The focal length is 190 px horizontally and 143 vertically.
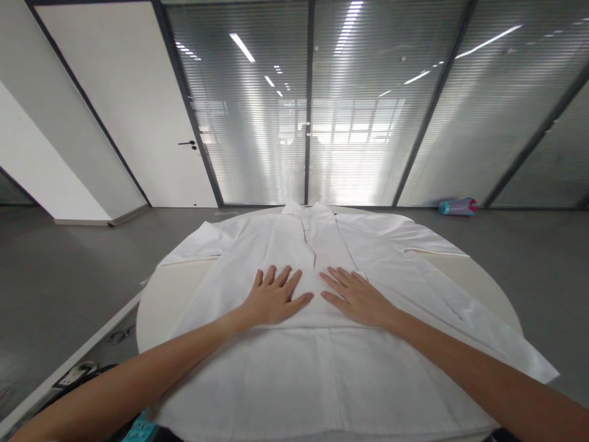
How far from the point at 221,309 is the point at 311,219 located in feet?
1.401

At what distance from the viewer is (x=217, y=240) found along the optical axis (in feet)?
1.887

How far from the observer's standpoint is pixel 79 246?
1.734 meters

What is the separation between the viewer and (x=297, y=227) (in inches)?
24.64

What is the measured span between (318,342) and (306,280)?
138 millimetres

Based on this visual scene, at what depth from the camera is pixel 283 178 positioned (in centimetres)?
523.7

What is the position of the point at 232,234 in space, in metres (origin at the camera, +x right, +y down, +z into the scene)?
(-0.191, 0.054, 0.600)

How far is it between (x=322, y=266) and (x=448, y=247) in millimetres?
385

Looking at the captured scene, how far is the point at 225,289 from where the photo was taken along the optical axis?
16.29 inches

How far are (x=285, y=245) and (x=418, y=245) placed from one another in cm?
36.9

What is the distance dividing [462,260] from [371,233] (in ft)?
0.766

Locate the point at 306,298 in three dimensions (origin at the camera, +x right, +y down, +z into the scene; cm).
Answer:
(2.1, 19.0, 35.9)

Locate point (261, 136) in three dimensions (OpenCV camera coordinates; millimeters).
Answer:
(-632, -2145, 3743)

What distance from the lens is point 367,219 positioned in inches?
26.92

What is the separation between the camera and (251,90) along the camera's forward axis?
125.74 inches

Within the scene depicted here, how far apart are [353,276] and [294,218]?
336mm

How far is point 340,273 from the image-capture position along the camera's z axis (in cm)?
43.2

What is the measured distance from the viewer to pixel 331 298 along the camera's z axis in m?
0.353
